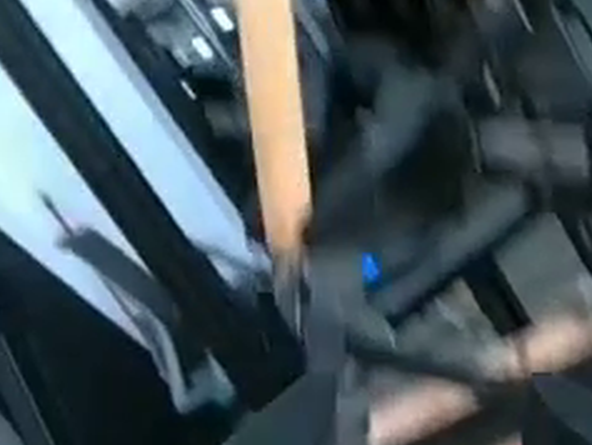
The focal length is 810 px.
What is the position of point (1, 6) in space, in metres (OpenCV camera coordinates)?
(-0.239, -0.176, 0.692)

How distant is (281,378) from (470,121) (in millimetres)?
482

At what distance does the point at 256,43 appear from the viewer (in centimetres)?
25.0

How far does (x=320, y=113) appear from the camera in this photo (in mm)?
323

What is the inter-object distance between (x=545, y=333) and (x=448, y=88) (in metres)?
0.631

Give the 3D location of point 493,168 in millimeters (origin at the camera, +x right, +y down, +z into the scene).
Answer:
(79, -21, 317)

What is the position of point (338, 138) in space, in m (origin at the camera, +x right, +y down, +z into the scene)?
(0.018, -0.033, 0.325)

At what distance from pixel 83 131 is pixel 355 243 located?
18.21 inches

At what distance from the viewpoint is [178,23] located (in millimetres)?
4145

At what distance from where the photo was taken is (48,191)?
11.381 feet

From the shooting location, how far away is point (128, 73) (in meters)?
4.101

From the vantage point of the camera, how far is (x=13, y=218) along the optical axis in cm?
338.6

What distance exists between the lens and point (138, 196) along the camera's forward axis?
71.0 cm

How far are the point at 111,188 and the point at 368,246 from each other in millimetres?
453

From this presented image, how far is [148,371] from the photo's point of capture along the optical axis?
3425 mm

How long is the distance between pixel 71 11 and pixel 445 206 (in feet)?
13.265

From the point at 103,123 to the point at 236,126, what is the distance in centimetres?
37.1

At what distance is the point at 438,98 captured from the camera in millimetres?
304
